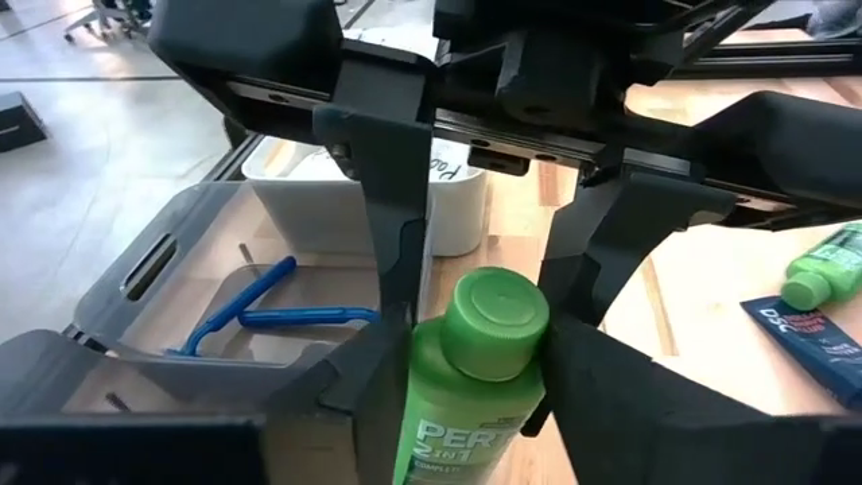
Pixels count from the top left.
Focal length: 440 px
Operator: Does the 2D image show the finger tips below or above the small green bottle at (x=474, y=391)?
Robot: Above
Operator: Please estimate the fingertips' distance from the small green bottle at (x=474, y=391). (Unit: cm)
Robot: 1.7 cm
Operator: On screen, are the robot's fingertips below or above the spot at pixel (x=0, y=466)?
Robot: Above
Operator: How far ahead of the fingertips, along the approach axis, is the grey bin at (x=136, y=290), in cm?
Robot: 16.2 cm
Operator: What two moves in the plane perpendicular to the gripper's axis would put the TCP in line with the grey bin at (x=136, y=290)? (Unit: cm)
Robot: Left: 20.8 cm, down: 6.9 cm
